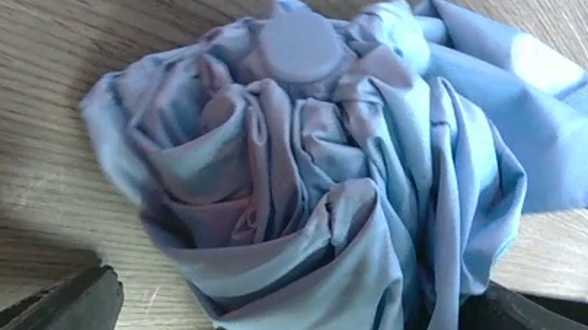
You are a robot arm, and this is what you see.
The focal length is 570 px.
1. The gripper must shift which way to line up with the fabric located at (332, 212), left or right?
Right!
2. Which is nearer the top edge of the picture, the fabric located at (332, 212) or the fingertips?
The fabric located at (332, 212)
